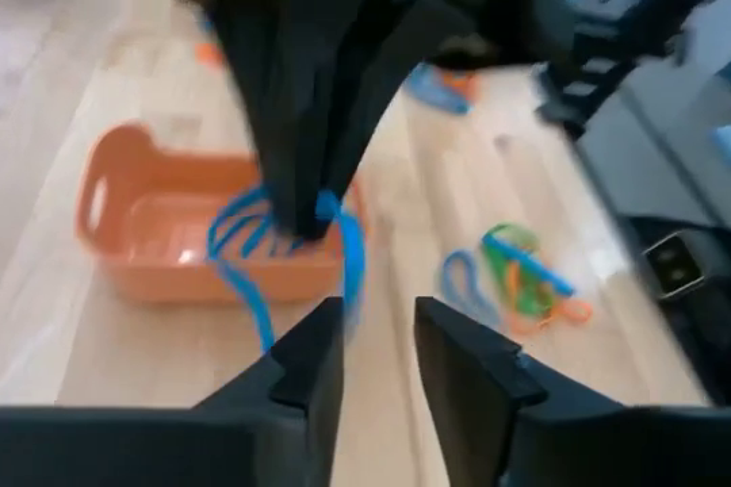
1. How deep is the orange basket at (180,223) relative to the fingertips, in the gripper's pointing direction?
18.3 centimeters
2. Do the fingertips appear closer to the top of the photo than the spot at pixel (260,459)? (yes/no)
yes
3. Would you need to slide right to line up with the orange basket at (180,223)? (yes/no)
no
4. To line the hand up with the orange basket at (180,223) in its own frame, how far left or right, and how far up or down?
11.7 centimeters left; 2.9 centimeters down
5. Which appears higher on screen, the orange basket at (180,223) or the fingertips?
the orange basket at (180,223)
